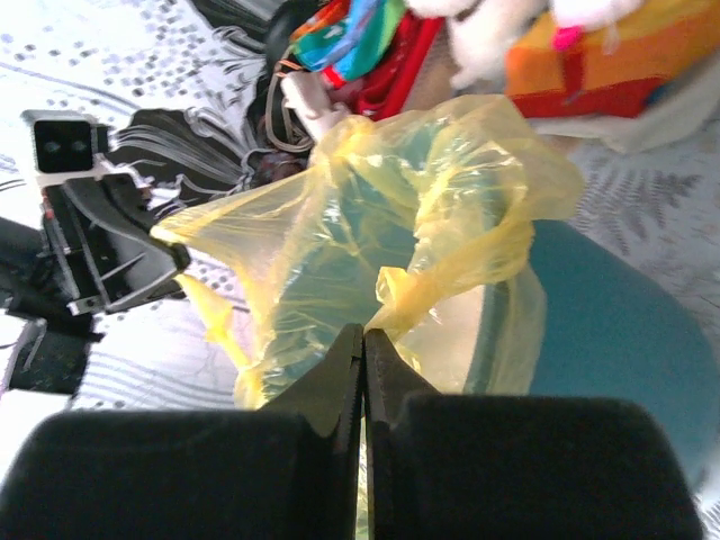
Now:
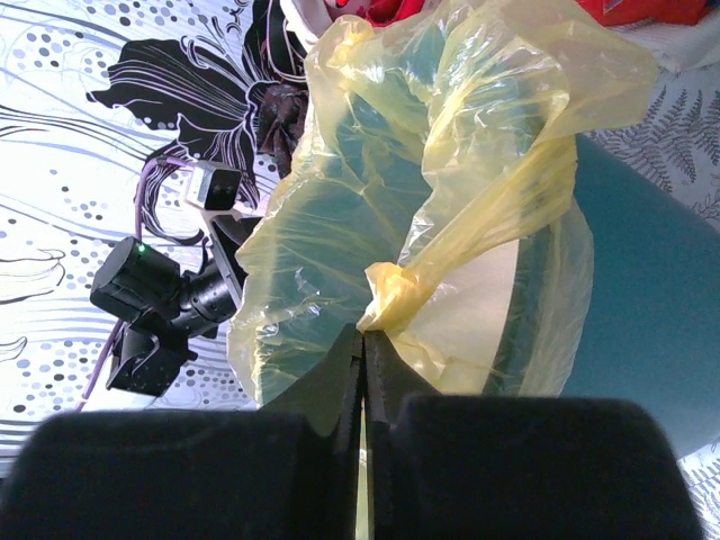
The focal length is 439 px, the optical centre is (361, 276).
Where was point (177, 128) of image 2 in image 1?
[176, 188]
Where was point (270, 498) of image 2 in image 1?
on the gripper
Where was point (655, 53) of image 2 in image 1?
[605, 138]
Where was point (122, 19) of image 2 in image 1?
[134, 91]
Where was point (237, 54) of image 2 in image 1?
[238, 125]
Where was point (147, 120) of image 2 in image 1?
[150, 179]
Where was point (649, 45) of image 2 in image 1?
[600, 131]
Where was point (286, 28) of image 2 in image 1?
[285, 105]
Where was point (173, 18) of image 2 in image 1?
[182, 92]
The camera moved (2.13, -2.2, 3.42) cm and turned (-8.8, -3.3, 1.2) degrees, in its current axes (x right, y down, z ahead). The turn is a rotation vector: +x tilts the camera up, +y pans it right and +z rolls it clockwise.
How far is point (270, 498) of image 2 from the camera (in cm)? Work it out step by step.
In image 1: it moves with the camera, so can't triangulate
Depth ≈ 3.1 cm
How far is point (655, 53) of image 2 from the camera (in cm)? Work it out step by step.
In image 1: (605, 138)
Lens distortion: small
Without the rotation = (605, 138) rotated by (8.8, 3.3, -1.2) degrees = (653, 47)
Shift in y = 47 - 53 = -6 px, too small to triangulate
Depth ≈ 34.7 cm
